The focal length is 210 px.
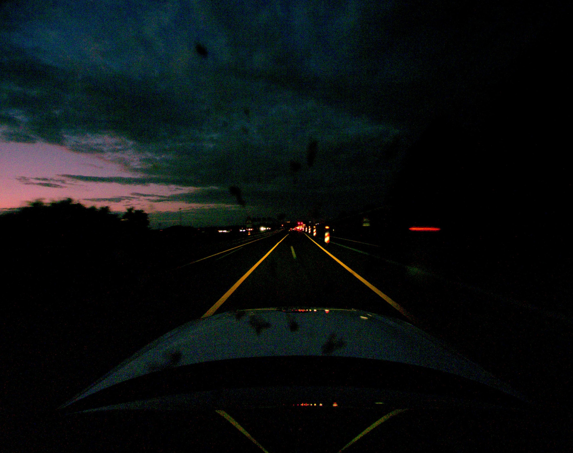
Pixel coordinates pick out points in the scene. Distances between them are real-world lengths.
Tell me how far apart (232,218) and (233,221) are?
43 centimetres

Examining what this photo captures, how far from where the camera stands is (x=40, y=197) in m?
37.8

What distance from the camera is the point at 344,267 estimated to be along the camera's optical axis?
7.82 meters

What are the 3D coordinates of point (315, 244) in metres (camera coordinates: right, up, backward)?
(2.09, -1.58, -18.23)

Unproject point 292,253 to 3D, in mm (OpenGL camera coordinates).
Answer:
(118, -1555, -12110)

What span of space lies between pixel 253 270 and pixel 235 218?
820 inches

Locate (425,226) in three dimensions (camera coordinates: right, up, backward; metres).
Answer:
(12.15, -0.10, -19.25)

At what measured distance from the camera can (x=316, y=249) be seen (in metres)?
14.1

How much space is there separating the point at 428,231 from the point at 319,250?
36.0 feet

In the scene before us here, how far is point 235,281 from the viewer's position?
19.6 feet

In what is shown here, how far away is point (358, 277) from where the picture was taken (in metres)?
6.33

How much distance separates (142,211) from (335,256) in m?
62.9

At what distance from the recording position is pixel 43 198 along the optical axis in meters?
38.2

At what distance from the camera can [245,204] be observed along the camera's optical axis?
90.9ft

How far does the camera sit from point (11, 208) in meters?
28.1

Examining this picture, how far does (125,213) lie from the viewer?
56.9m

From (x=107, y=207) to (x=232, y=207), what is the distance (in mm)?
49324

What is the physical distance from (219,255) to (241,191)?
1720cm
